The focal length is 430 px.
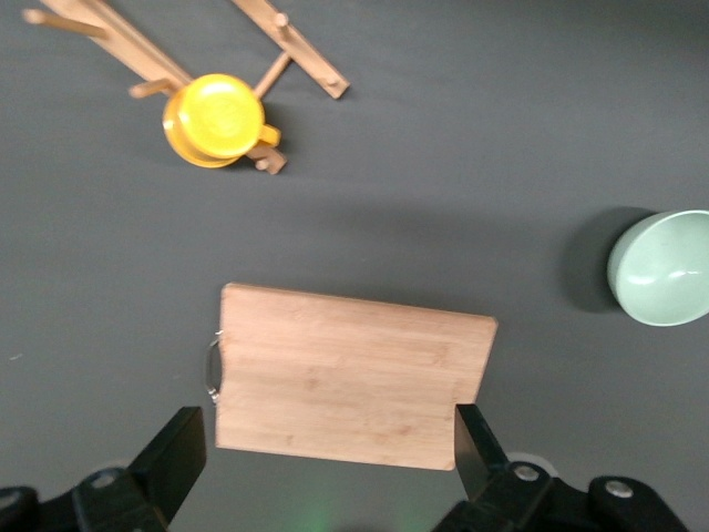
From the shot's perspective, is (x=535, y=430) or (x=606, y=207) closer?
(x=606, y=207)

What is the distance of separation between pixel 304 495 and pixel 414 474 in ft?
0.548

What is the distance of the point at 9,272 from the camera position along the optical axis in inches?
19.84

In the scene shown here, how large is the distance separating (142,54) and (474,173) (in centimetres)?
34.6

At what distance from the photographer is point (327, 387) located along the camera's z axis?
1.816 feet

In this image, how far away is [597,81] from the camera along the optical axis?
44.6 cm

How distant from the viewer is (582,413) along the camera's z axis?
1.941ft

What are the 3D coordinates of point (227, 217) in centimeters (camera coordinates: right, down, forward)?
(-14.8, -6.0, 48.7)

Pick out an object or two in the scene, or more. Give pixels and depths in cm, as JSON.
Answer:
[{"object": "wooden cutting board", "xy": [349, 382], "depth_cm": 55.2}]

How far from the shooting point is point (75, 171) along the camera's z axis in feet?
1.530

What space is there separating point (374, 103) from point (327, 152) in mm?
71

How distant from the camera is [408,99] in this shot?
44.9cm

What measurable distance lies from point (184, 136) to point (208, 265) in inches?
7.25

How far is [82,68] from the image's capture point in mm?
432

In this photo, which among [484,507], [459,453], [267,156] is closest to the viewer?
[484,507]

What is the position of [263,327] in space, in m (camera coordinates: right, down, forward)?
(-0.115, 0.069, 0.523)

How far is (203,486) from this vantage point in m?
0.623

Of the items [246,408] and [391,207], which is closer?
[391,207]
